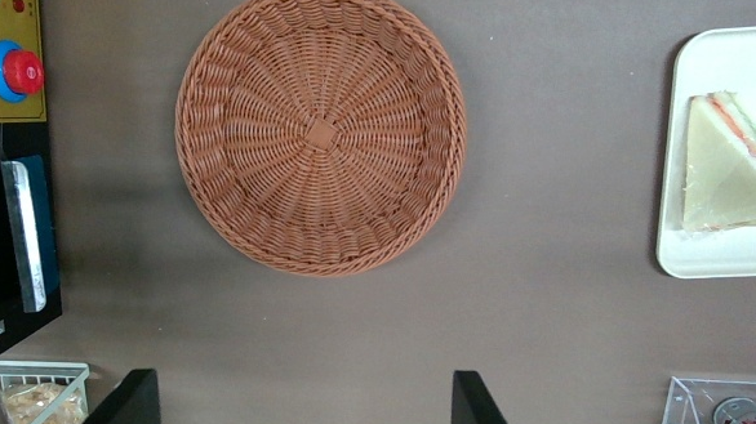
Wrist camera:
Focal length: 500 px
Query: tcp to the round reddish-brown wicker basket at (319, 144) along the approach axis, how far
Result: about 39.6 centimetres
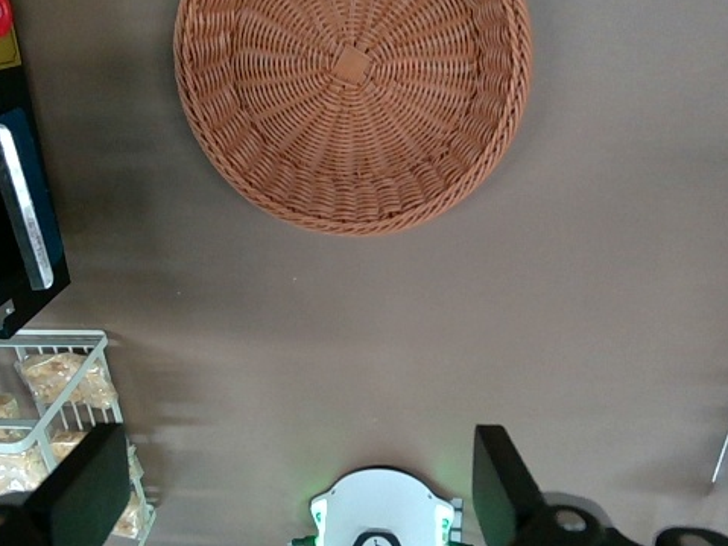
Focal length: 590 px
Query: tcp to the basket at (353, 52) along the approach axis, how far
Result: about 38.2 centimetres
